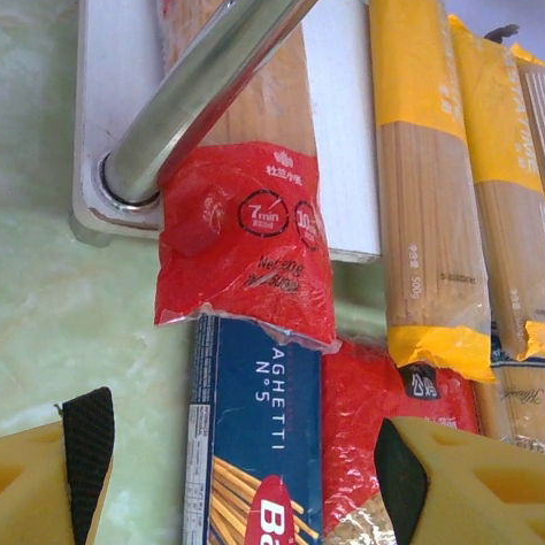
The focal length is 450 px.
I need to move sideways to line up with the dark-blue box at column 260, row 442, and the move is 0.6 cm to the right.
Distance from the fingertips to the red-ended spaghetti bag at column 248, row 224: 9.1 cm.
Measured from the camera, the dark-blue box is 23.1 cm away.
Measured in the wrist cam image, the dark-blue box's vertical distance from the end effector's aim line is 11.8 cm down.
